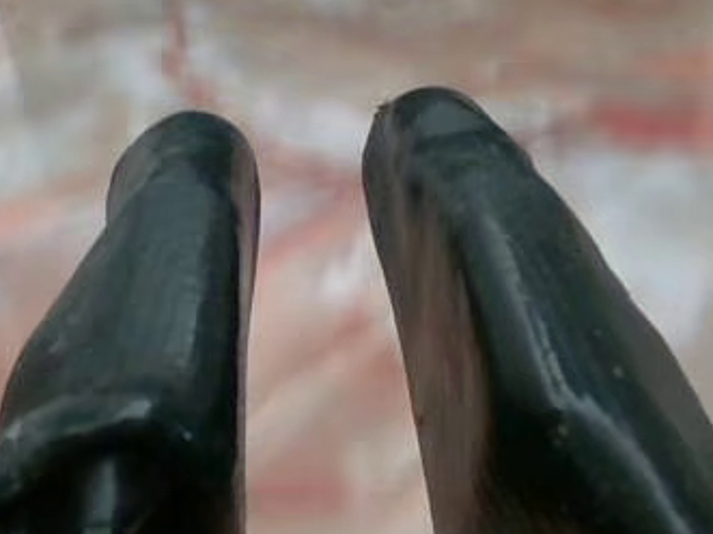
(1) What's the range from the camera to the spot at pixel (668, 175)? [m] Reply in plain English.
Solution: Looking through the camera, the spot at pixel (668, 175) is about 0.339 m away.
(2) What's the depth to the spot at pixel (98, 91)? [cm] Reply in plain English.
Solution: Relative to the camera, the spot at pixel (98, 91) sits at a depth of 48.4 cm.
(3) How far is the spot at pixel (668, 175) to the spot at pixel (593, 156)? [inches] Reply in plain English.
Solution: As the crow flies, the spot at pixel (668, 175) to the spot at pixel (593, 156) is 1.2 in.
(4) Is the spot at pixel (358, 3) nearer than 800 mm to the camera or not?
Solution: yep
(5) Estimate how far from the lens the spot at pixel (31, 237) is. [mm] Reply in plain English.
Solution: The z-distance from the camera to the spot at pixel (31, 237) is 351 mm.
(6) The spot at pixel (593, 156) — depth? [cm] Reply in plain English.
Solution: The depth of the spot at pixel (593, 156) is 35.3 cm.
